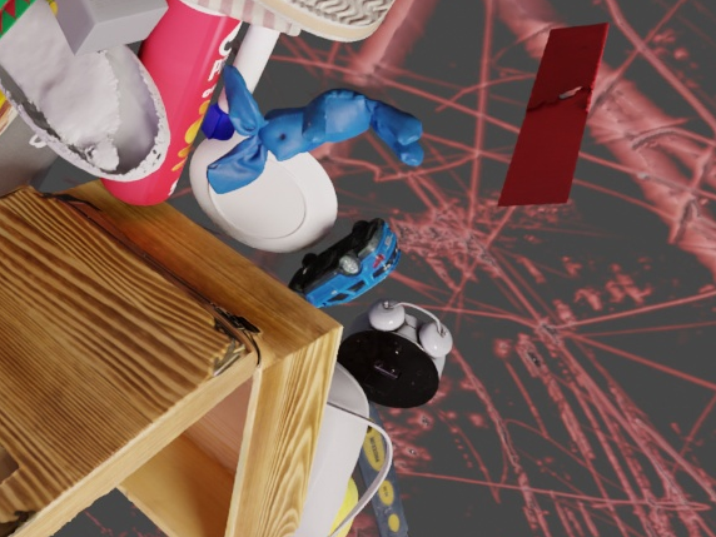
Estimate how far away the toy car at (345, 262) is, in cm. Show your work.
Edge pixels: (300, 296), (396, 234)
Actual size across the line of sight ≈ 9.7 cm
Apparent size = √((396 - 300)² + (296 - 234)²) = 114 px
Focal length ≈ 1150 px
Depth = focal length × actual size / apparent size = 1150 × 9.7 / 114 = 97.9 cm
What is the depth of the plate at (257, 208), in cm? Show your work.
Edge pixels: (192, 193), (336, 193)
Actual size across the line of sight ≈ 12.3 cm
Apparent size = 336 - 192 = 144 px
Depth = focal length × actual size / apparent size = 1150 × 12.3 / 144 = 98.2 cm
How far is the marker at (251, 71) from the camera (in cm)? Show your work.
Edge pixels: (266, 27), (212, 138)
Actual size across the line of sight ≈ 9.7 cm
Apparent size = √((266 - 212)² + (138 - 27)²) = 123 px
Depth = focal length × actual size / apparent size = 1150 × 9.7 / 123 = 90.7 cm
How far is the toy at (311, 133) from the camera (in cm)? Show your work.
Edge pixels: (205, 130), (421, 124)
Actual size across the line of sight ≈ 16.6 cm
Apparent size = √((421 - 205)² + (130 - 124)²) = 216 px
Depth = focal length × actual size / apparent size = 1150 × 16.6 / 216 = 88.4 cm
